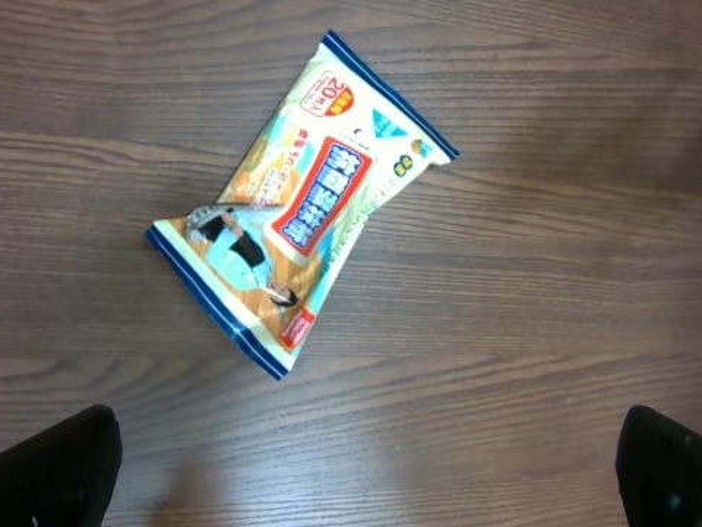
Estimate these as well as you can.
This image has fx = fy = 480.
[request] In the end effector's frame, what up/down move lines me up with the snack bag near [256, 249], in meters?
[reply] It's 0.063 meters down.
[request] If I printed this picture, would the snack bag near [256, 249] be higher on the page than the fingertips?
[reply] Yes.
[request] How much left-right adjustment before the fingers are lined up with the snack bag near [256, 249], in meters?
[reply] 0.071 meters left or so.
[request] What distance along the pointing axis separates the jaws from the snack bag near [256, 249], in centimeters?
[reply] Close to 22.9 centimeters.
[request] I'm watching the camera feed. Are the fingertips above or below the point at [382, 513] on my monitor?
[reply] The fingertips appear above the point at [382, 513] in the image.
